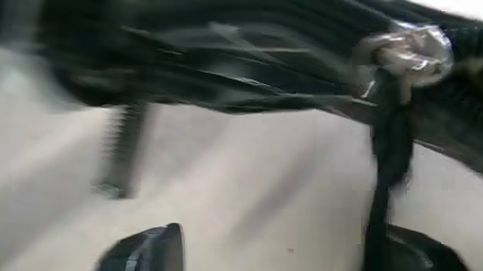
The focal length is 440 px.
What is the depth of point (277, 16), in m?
0.097
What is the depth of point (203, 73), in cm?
13.0
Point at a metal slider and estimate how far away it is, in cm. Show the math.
Pixel: (409, 55)
Endpoints: (392, 30), (426, 85)
Span in pixels = sqrt((426 - 392)^2 + (85 - 30)^2) = 65 px
Real span: about 1.2 cm
Distance = focal length * real span / span in pixels = 440 * 1.2 / 65 = 8.1 cm
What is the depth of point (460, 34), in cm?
7.5
